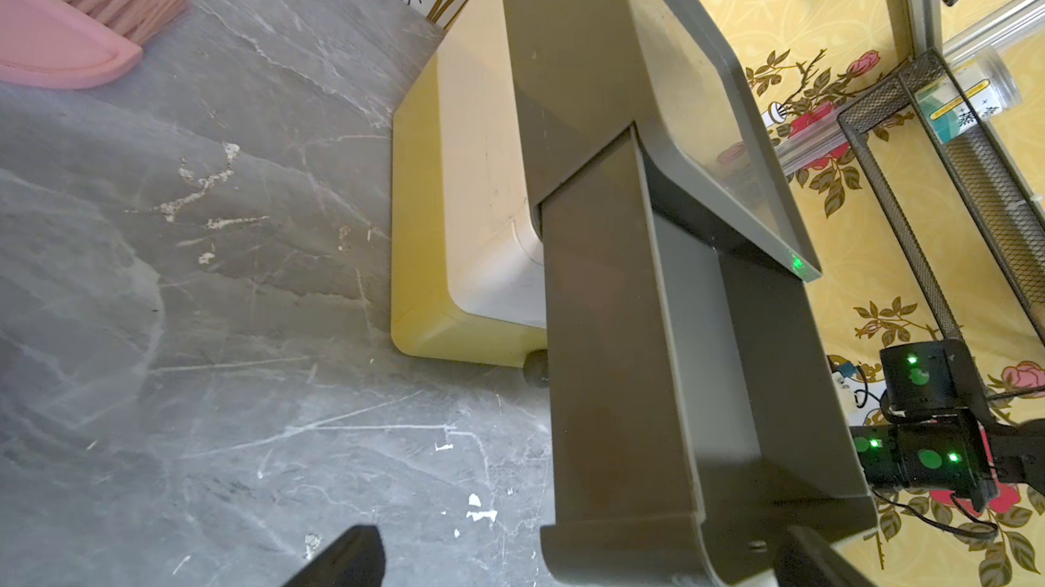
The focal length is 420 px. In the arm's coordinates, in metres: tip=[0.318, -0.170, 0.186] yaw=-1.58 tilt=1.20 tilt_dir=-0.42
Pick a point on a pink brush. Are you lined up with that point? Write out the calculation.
Pink brush: pixel (79, 23)
Spot straight below the gripper: (304, 573)
Gap right in the image ≈ -0.174 m
Gap up in the image ≈ 0.219 m
Image right, in the arm's axes = (cos(yaw), sin(yaw)) = (cos(-1.58), sin(-1.58)) = (-0.009, -1.000)
Image up, in the arm's axes = (-sin(yaw), cos(yaw)) = (1.000, -0.009)
Move = gap right * image right + gap up * image up = -0.174 * (-0.009, -1.000) + 0.219 * (1.000, -0.009) = (0.221, 0.172) m
Goal = tip + move = (0.318, -0.170) + (0.221, 0.172) = (0.539, 0.002) m
Distance to move = sqrt(0.221^2 + 0.172^2) = 0.280 m
Lined up (within 0.02 m)? 0.280 >= 0.02, so no
